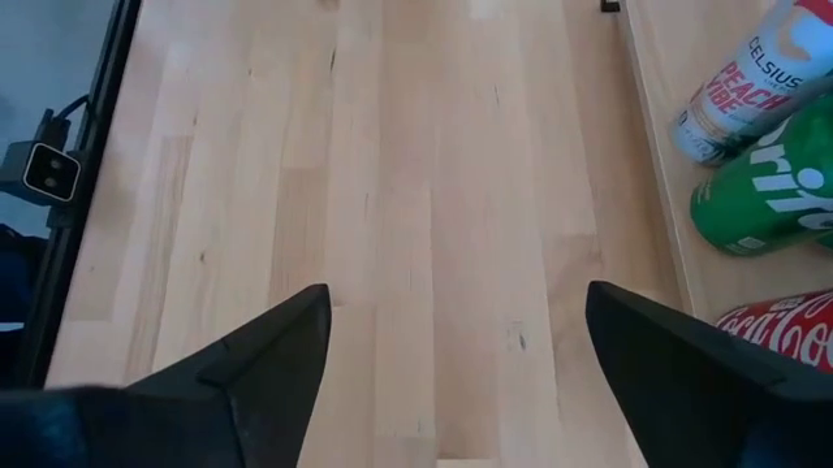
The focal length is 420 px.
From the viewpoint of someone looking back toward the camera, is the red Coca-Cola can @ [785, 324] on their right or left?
left
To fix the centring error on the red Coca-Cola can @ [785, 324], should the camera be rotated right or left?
right
